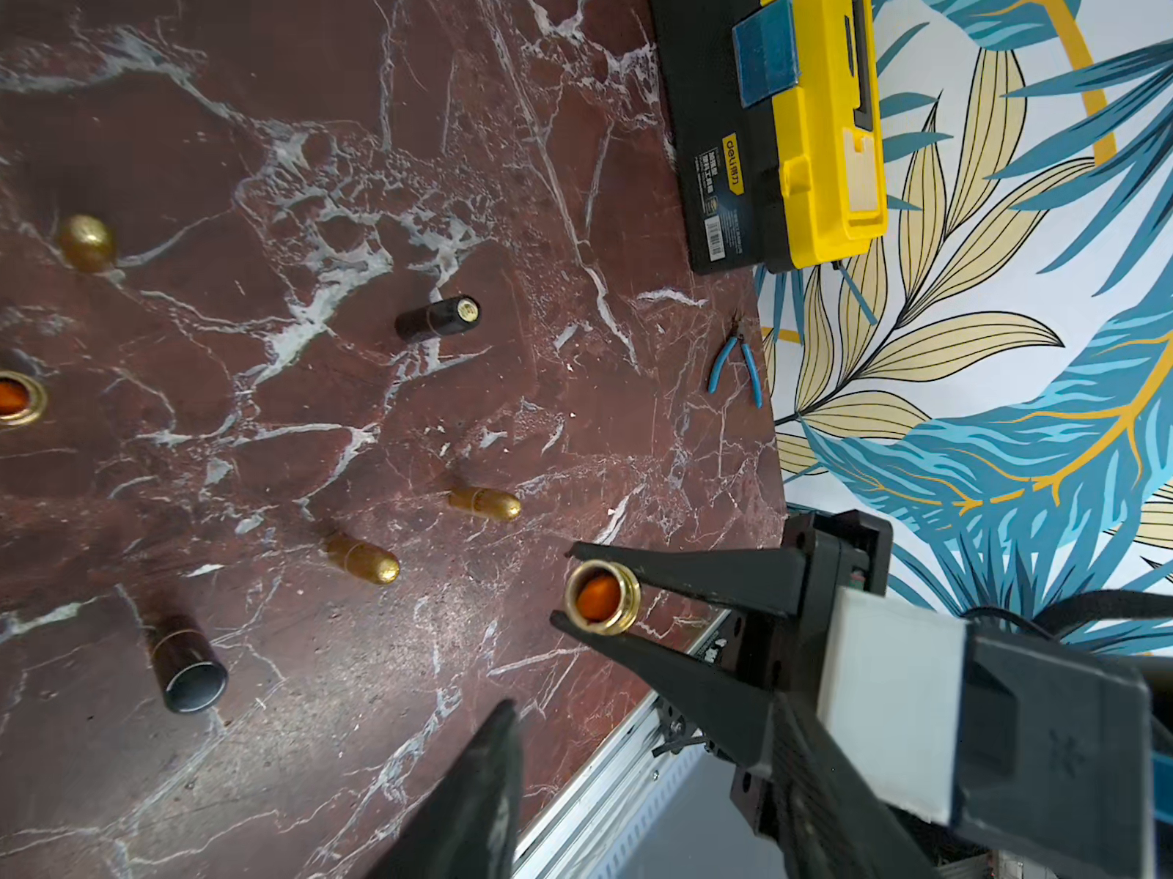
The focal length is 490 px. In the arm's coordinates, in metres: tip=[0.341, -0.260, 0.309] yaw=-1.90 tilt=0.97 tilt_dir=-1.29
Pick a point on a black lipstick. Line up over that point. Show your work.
Black lipstick: pixel (437, 316)
Where the gripper would land: (258, 541)
Error right in the image: about 0.072 m
Error up in the image: about 0.124 m
Image right, in the arm's axes = (cos(yaw), sin(yaw)) = (cos(-1.90), sin(-1.90)) = (-0.323, -0.946)
Image up, in the arm's axes = (-sin(yaw), cos(yaw)) = (0.946, -0.323)
Move = error right * image right + error up * image up = 0.072 * (-0.323, -0.946) + 0.124 * (0.946, -0.323) = (0.094, -0.108) m
Target = tip + move = (0.341, -0.260) + (0.094, -0.108) = (0.435, -0.368) m
Length of the move = sqrt(0.094^2 + (-0.108)^2) = 0.143 m
Lined up already (within 0.02 m)? 0.143 >= 0.02, so no
